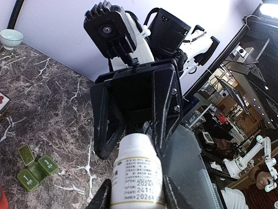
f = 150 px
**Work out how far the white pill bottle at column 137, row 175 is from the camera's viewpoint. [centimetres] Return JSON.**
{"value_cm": 7.8}

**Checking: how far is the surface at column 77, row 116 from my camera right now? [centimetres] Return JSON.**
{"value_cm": 43.7}

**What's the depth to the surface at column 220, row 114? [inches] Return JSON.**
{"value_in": 144.7}

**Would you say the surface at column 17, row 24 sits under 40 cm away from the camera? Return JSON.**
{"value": false}

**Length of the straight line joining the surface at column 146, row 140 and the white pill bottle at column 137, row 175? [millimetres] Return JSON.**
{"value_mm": 32}

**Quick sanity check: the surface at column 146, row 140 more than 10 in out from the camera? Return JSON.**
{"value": false}

